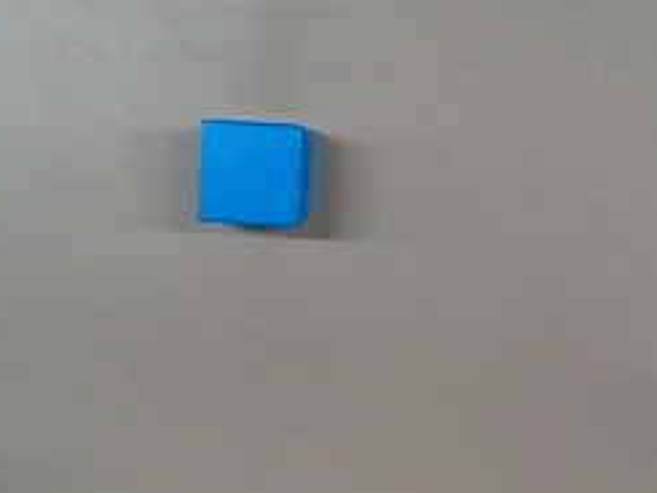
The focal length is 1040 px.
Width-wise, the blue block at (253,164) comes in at 5.2 centimeters.
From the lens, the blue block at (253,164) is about 49.0 centimeters away.
